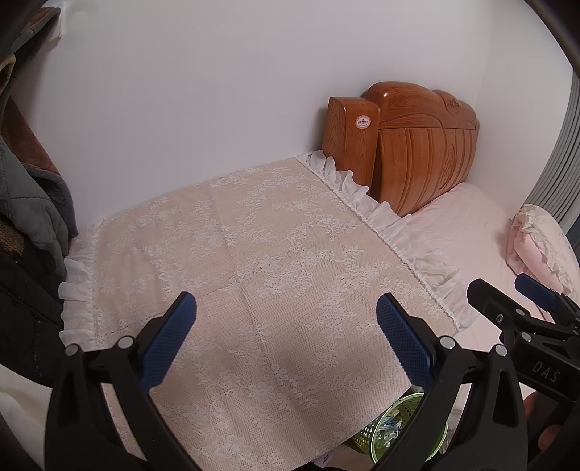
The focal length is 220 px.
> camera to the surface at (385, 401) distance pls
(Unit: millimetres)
223 millimeters
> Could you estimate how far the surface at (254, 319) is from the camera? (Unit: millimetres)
309 millimeters
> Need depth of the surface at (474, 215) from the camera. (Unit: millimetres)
1015 millimeters
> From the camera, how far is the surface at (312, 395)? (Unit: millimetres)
236 millimeters
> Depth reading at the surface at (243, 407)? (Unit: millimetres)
221 millimeters
